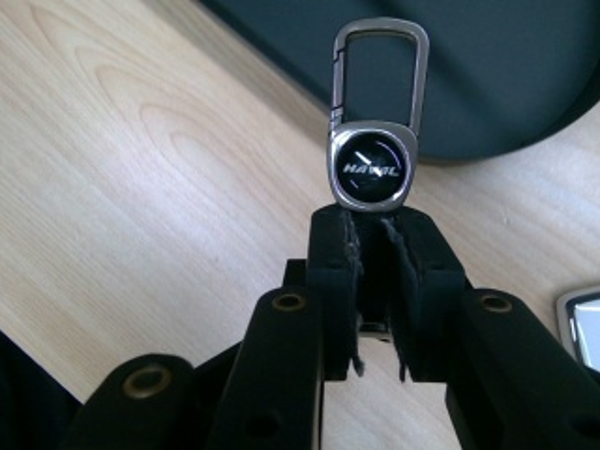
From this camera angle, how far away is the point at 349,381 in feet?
0.657

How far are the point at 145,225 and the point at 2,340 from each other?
104mm

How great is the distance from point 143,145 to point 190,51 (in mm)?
52

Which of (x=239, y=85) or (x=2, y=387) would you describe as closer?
(x=239, y=85)

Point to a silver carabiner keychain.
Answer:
(375, 169)

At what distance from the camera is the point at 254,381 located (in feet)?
0.184

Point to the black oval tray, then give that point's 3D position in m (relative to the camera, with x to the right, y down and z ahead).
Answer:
[539,113], at (0.112, -0.052, 0.181)

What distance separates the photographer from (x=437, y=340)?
7.7 cm

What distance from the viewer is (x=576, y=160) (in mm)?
182

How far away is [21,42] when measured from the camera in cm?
21.9

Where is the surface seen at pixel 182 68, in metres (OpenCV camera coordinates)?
(-0.058, -0.078, 0.207)

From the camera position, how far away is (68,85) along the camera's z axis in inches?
8.50

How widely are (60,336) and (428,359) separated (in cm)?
20.9

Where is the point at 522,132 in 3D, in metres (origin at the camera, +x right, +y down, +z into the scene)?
(0.104, -0.044, 0.183)

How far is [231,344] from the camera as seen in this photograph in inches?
8.21

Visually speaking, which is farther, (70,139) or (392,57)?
(70,139)

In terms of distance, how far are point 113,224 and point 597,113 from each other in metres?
0.243

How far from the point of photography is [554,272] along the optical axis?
0.185 metres
